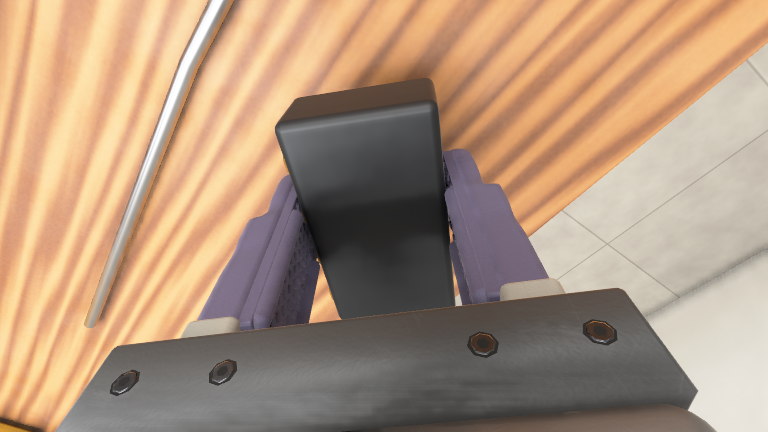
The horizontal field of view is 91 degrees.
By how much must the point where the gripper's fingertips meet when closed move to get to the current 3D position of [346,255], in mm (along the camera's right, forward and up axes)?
(-12, -14, -24)

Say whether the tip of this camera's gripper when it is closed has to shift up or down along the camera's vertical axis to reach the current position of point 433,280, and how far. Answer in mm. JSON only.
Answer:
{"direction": "down", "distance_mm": 34}

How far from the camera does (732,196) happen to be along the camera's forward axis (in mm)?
1020

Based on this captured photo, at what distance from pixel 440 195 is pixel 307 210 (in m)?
0.04

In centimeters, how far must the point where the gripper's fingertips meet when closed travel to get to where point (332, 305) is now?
12.7

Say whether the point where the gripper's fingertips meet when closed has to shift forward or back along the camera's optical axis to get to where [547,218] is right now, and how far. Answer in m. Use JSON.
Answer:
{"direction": "forward", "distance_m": 0.052}

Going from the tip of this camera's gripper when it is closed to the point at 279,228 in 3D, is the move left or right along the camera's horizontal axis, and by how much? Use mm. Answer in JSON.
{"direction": "left", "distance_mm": 30}

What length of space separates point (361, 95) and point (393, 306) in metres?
0.08

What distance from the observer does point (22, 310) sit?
273mm

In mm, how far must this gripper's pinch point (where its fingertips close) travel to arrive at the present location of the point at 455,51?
68

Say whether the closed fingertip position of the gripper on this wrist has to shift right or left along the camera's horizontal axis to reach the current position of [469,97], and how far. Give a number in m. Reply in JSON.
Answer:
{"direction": "right", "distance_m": 0.041}

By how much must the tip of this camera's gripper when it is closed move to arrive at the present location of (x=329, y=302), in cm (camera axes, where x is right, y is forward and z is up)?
(-3.4, 9.9, -6.7)

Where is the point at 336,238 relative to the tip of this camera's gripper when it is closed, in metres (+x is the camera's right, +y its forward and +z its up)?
(-0.015, -0.018, -0.018)

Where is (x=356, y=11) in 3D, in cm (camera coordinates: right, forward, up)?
(-1.1, 15.2, 8.2)

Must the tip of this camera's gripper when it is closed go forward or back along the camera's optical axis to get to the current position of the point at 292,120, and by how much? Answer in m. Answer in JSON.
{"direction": "back", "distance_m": 0.040}

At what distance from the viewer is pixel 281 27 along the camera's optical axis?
0.16 meters

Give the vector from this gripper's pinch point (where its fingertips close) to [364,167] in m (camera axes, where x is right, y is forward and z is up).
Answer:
(-0.004, -0.035, 0.006)

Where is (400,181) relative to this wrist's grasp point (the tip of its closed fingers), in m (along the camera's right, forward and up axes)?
(0.007, -0.033, 0.001)

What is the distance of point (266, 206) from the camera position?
0.21 meters

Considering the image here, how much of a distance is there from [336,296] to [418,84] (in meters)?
0.09
